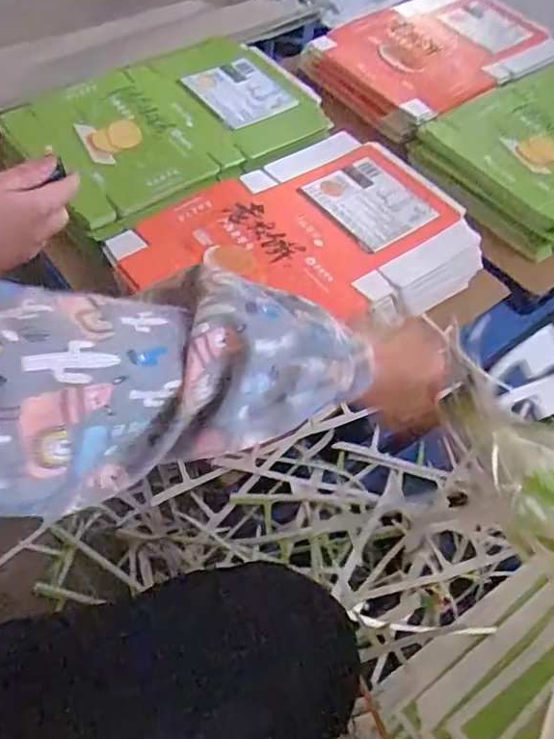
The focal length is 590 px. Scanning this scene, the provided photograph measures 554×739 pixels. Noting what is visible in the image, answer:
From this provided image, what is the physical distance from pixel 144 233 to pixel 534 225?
60.1 centimetres

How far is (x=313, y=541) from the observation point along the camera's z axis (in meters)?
0.654

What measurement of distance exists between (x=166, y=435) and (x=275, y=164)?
0.677 meters

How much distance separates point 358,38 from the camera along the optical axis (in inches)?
44.50

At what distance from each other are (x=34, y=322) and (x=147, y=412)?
0.255ft

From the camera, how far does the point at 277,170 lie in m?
0.901

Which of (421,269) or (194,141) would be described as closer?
(421,269)

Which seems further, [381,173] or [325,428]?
[381,173]

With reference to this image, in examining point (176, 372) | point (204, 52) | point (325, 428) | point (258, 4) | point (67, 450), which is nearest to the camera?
point (67, 450)

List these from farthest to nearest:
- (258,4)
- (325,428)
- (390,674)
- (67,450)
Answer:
(258,4) > (325,428) > (390,674) > (67,450)

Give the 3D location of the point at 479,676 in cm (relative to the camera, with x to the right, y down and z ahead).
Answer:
(16.6, 25.3, 49.3)

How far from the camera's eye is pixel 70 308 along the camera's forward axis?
292mm

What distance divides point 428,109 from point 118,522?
849 millimetres

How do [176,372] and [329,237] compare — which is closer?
[176,372]

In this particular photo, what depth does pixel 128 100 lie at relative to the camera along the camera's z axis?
948 mm

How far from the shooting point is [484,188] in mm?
963

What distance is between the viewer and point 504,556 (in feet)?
2.260

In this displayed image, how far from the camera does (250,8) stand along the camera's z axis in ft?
4.264

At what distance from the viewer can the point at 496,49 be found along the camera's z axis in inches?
47.45

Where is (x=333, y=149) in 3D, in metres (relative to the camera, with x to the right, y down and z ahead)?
(0.088, -0.343, 0.932)

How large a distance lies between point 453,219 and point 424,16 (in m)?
0.626

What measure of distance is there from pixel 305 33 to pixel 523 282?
757 mm

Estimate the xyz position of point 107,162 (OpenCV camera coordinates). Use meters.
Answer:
(-0.257, -0.314, 0.895)
